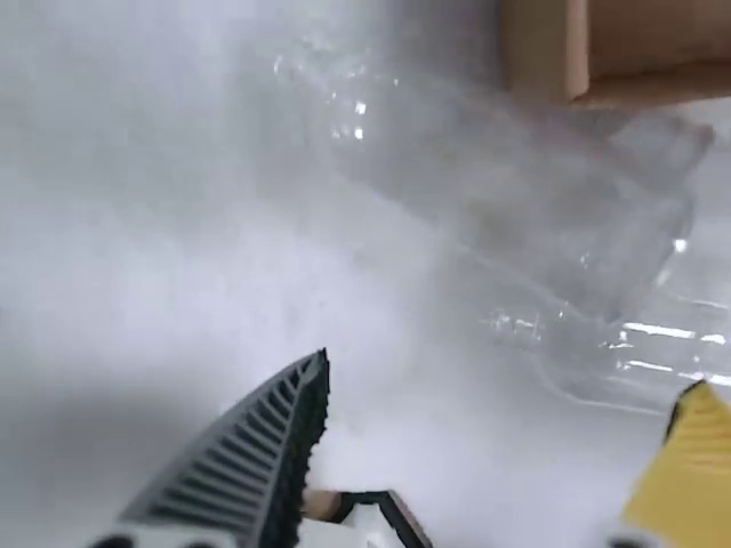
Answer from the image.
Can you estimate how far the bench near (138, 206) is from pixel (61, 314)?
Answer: 0.049 m
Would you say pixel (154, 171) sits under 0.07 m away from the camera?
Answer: no
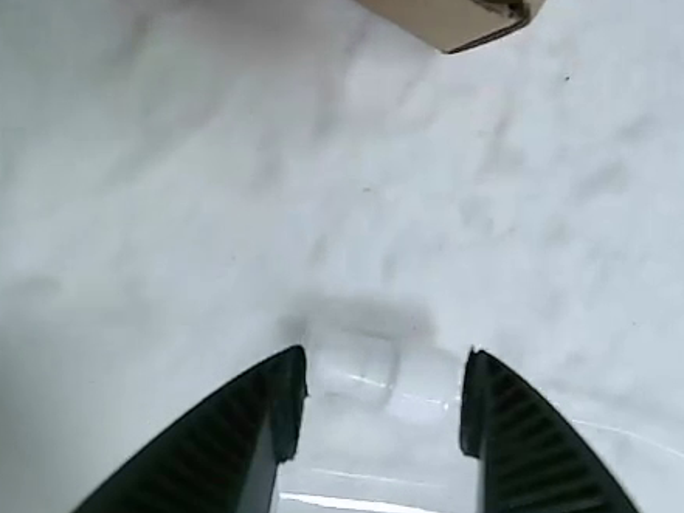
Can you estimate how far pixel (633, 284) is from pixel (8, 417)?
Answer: 0.195 m
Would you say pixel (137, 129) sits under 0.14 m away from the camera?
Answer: no
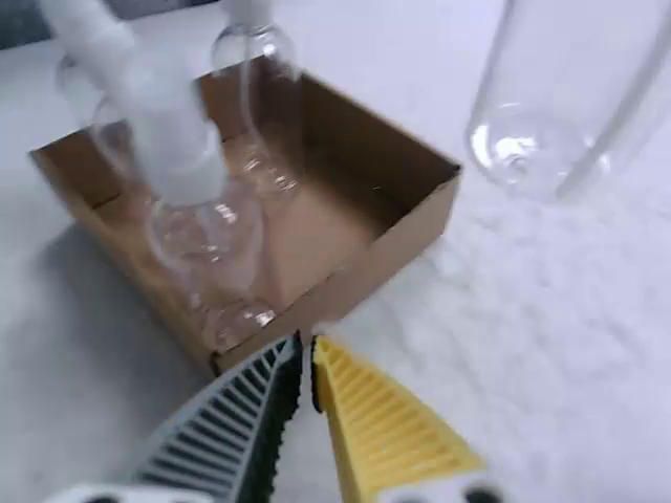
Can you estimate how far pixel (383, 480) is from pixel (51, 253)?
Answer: 0.266 m
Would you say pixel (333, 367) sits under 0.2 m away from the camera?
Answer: yes
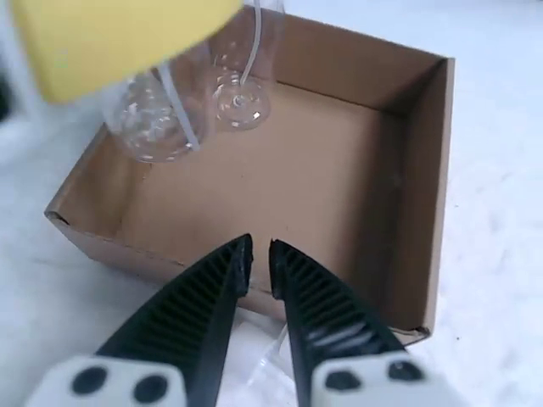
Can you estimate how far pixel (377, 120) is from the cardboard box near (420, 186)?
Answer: 0.086 m
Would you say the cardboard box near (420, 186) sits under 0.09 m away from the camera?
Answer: no
